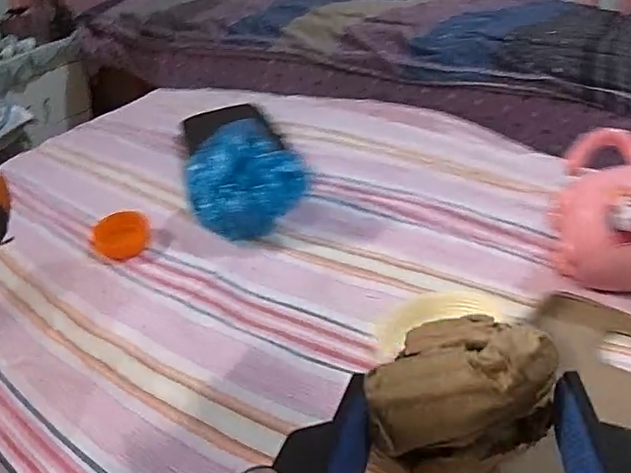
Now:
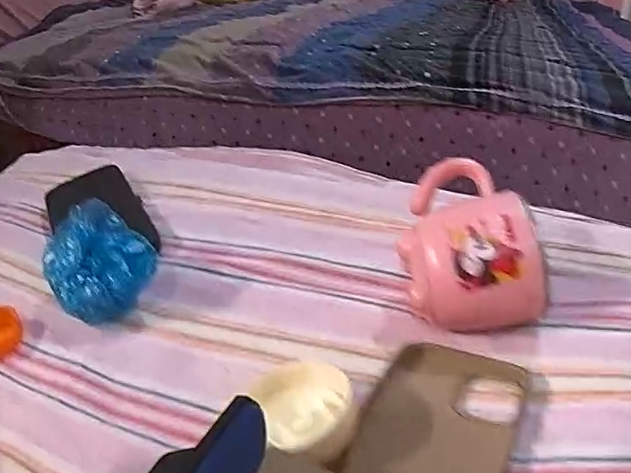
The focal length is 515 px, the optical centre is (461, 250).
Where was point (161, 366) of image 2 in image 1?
[299, 284]
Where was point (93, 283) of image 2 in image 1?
[240, 196]
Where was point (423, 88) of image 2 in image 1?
[553, 82]
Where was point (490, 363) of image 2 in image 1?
[630, 320]
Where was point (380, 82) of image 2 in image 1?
[510, 71]
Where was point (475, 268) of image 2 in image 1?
[629, 224]
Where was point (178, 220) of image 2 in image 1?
[321, 159]
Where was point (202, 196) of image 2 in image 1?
[347, 142]
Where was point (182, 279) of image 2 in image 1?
[324, 211]
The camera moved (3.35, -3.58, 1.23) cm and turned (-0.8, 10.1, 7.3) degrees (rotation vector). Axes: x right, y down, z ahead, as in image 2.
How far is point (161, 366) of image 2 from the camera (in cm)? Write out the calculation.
Same point in image 1: (299, 284)
Lens distortion: too large to triangulate
Estimated depth ~ 24.9 cm
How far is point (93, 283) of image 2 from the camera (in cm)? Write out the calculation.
Same point in image 1: (240, 196)
Lens distortion: too large to triangulate
Estimated depth ~ 25.1 cm
